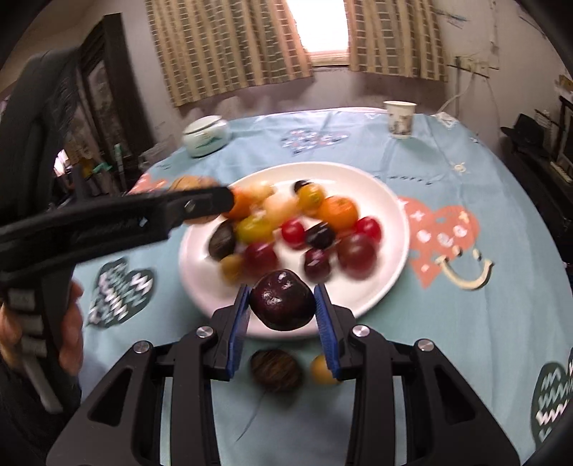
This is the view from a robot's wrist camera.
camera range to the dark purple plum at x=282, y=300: 11 cm.
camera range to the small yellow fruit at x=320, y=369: 14 cm.
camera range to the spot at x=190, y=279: 21 cm.
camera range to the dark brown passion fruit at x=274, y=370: 14 cm.
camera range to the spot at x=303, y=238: 23 cm.
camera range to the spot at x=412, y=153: 36 cm.
